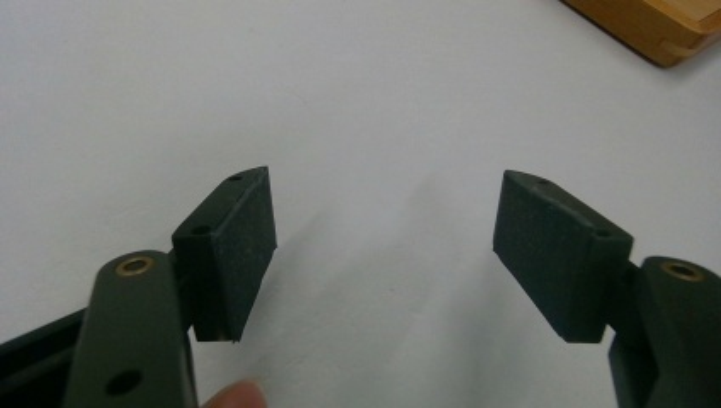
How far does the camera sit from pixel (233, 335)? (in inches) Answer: 3 in from the camera.
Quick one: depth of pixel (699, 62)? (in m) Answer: It's roughly 0.19 m from the lens.
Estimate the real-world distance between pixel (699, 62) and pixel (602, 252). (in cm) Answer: It's about 20 cm.
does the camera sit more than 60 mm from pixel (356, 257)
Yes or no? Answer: Yes
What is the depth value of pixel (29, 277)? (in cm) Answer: The camera is 11 cm from pixel (29, 277).
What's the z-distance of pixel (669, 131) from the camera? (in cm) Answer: Its depth is about 17 cm.
